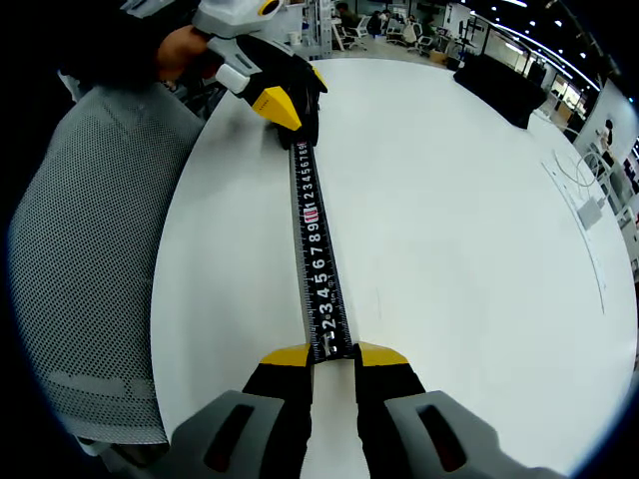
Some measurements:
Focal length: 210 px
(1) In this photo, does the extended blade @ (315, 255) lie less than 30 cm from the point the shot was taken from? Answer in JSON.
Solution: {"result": true}
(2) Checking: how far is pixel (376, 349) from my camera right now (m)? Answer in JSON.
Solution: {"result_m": 0.093}
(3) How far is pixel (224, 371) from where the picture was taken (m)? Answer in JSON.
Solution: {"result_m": 0.116}
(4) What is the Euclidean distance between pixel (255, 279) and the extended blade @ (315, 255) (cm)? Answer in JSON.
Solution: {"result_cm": 4.8}
